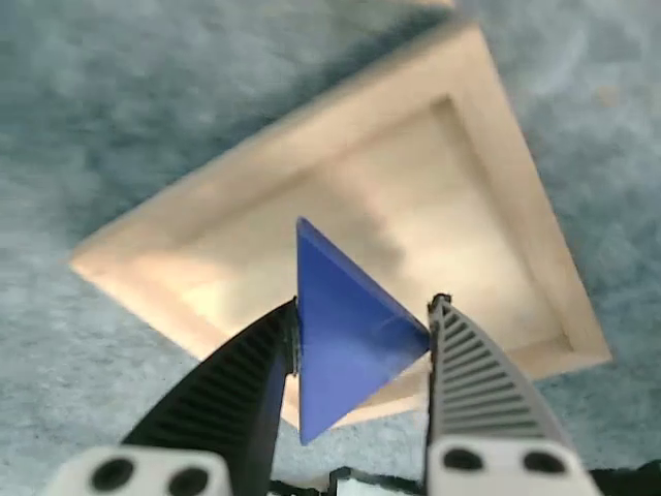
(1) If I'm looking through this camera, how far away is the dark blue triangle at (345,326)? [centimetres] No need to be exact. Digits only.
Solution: 12
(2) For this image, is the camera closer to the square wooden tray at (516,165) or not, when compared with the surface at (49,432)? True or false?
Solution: true
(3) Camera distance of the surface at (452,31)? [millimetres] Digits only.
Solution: 91
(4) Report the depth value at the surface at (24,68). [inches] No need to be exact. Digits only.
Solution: 4
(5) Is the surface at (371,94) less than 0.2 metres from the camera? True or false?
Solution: true
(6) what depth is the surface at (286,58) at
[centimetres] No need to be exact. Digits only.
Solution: 10
